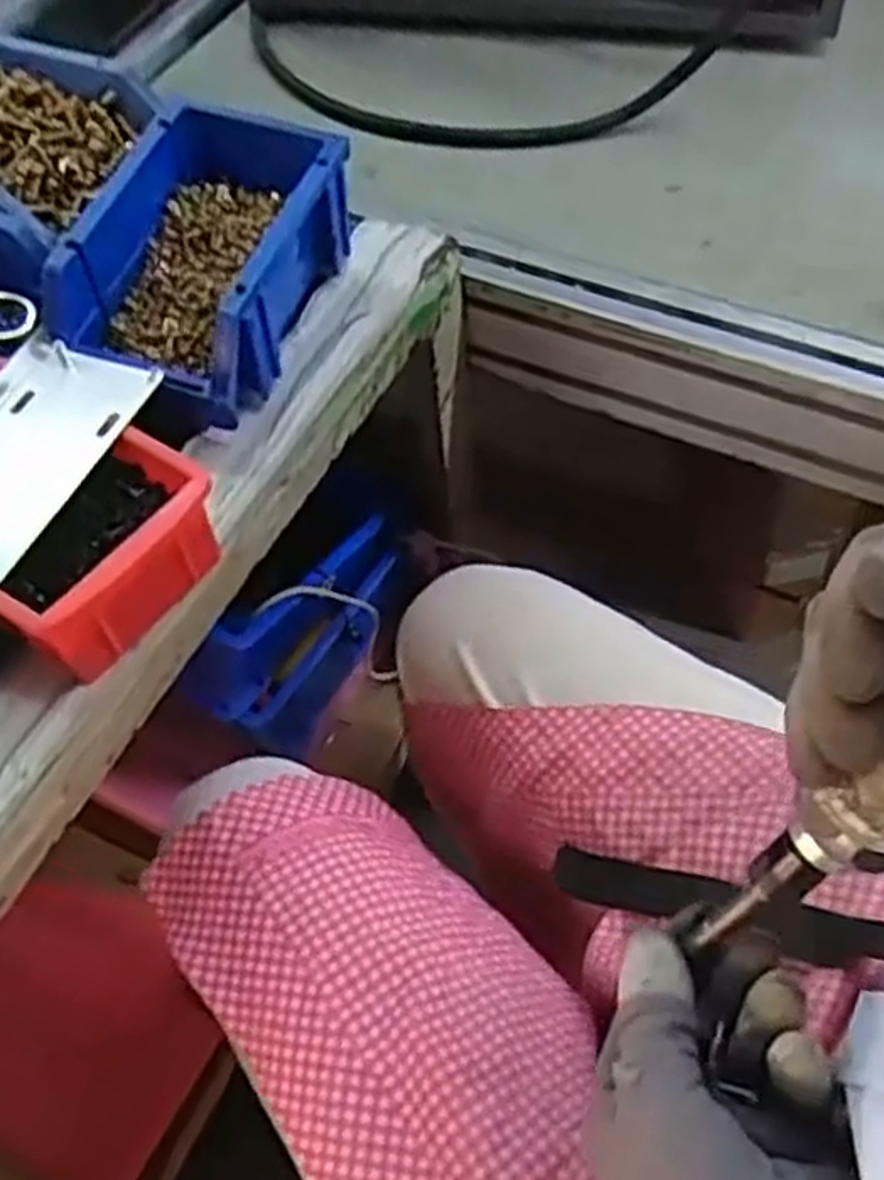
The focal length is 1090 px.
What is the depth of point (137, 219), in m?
0.527
